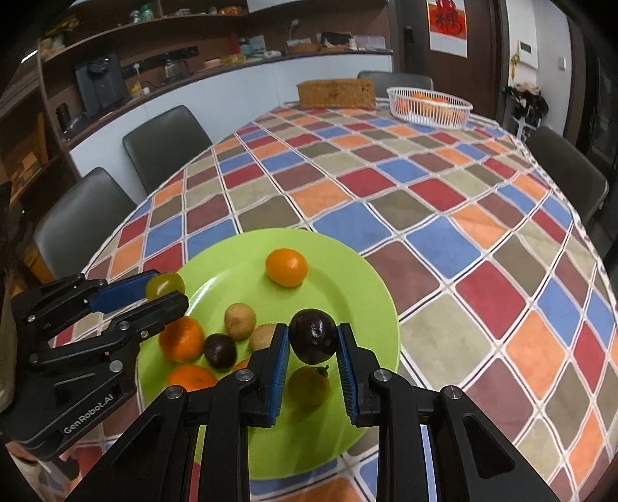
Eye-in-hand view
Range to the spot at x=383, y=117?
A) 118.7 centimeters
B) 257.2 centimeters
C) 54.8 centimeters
C)
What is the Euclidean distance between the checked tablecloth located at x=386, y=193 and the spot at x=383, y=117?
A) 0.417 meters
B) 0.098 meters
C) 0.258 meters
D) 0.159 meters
A)
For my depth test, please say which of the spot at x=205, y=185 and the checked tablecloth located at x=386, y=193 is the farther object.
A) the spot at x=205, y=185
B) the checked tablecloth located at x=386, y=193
A)
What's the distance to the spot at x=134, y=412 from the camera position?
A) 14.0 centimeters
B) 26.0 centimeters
A)
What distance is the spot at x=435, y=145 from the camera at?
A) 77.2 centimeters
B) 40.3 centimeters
B)
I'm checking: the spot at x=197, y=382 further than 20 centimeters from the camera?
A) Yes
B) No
B)
